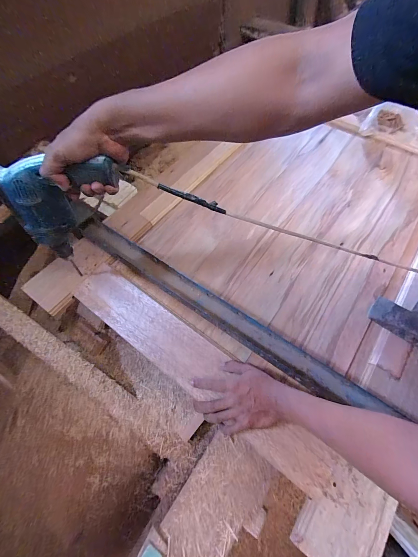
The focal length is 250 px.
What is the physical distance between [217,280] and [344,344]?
0.31 m

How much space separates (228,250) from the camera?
25.98 inches

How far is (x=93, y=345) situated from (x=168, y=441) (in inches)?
15.39

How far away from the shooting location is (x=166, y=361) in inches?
20.28

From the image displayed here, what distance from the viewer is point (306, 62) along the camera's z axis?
23.9 centimetres

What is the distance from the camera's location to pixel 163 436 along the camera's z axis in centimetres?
58.7

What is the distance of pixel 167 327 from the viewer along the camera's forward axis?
551 mm

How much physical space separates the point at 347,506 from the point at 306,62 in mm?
604

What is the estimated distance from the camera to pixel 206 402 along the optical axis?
1.539 ft

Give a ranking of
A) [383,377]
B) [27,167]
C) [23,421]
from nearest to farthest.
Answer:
1. [27,167]
2. [383,377]
3. [23,421]

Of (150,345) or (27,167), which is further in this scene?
(150,345)

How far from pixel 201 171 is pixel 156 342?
0.55 m

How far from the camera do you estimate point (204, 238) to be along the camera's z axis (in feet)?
2.21

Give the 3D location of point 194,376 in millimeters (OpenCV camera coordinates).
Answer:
(-27, 192, 497)

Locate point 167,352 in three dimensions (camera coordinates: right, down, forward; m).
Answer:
(-0.085, 0.153, 0.525)

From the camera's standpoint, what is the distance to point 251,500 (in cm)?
50.7

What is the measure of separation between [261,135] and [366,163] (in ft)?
2.37

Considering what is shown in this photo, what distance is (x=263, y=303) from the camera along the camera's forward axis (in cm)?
59.0

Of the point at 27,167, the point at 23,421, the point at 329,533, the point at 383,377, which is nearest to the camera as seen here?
the point at 27,167

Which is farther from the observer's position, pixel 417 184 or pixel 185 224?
pixel 417 184

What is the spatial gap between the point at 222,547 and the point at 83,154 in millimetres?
701

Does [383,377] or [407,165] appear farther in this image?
[407,165]

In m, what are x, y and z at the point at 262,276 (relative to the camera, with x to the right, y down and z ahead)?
(0.131, -0.005, 0.629)
